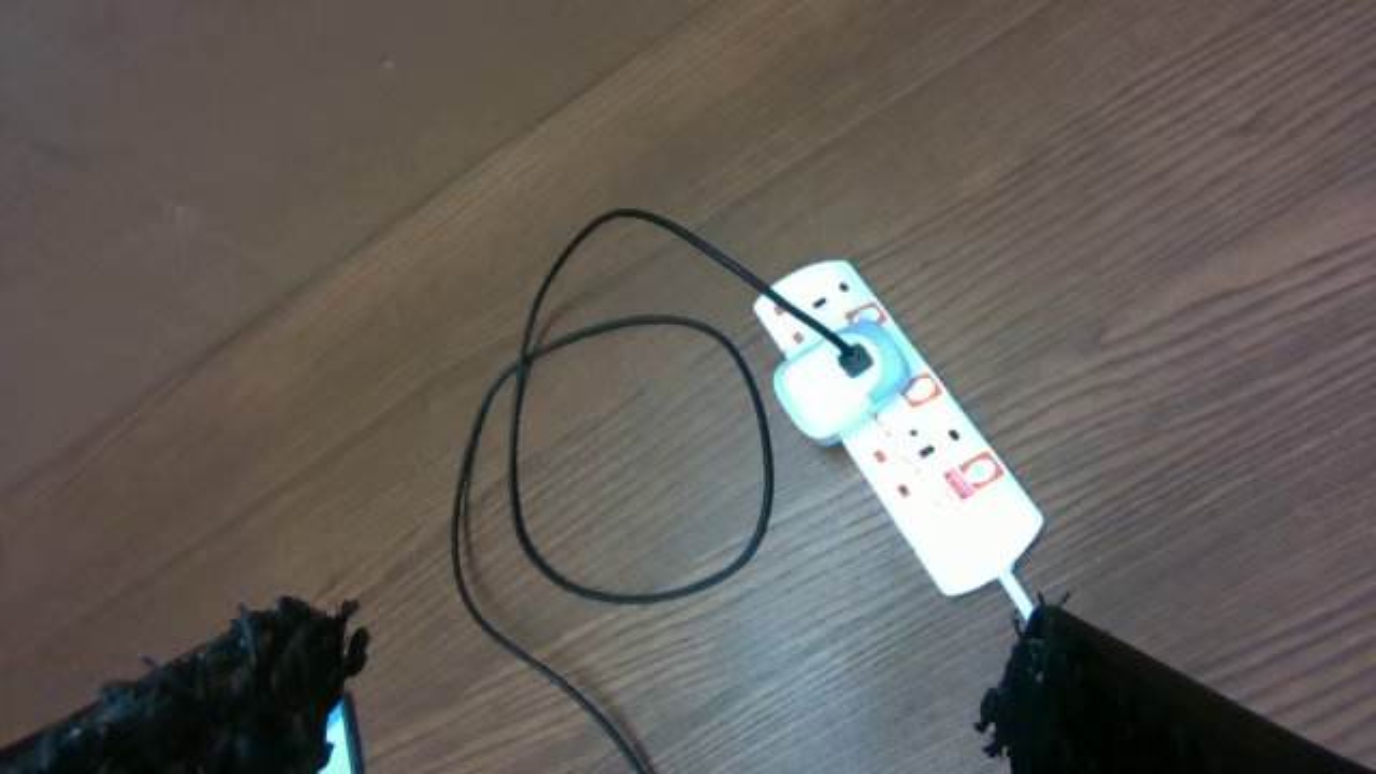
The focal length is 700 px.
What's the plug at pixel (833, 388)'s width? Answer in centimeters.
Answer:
About 4.9 cm
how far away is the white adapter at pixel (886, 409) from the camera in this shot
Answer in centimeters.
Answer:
About 39.0 cm
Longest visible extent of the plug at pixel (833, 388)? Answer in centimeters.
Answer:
About 6.8 cm
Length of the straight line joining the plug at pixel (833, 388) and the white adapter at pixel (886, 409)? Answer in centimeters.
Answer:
About 3.9 cm
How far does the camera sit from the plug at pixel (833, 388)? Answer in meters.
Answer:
About 0.375 m
